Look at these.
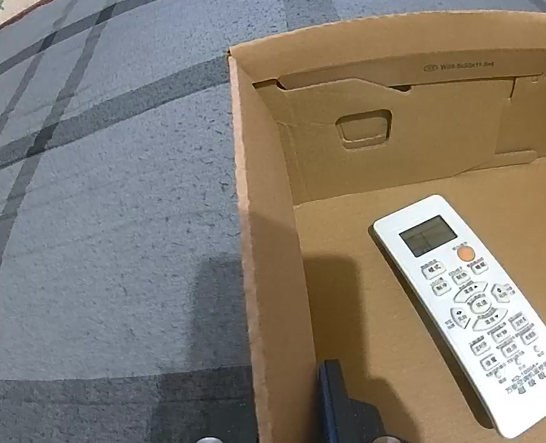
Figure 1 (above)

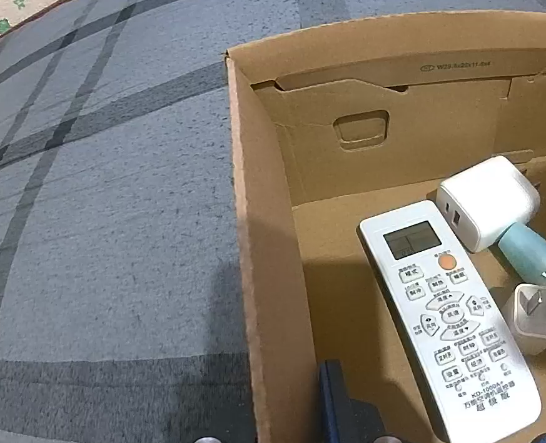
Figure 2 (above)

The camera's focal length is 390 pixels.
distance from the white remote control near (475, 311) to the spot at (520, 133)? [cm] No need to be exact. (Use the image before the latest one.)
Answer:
12 centimeters
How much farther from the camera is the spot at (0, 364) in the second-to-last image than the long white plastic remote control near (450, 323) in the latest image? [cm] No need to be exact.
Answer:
6 centimeters
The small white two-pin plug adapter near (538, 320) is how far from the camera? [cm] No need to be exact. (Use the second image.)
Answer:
14 centimeters
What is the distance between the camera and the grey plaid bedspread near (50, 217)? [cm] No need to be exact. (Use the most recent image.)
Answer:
30 centimeters
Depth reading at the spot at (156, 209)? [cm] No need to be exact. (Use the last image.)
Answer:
27 centimeters
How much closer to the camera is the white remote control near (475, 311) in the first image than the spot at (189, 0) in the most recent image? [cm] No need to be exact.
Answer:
34 centimeters
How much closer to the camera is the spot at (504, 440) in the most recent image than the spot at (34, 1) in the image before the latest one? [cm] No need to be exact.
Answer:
81 centimeters
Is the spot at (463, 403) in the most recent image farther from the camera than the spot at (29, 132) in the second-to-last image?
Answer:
No
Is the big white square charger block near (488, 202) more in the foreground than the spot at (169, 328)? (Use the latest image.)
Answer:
Yes
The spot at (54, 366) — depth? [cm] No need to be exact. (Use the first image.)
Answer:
21 centimeters
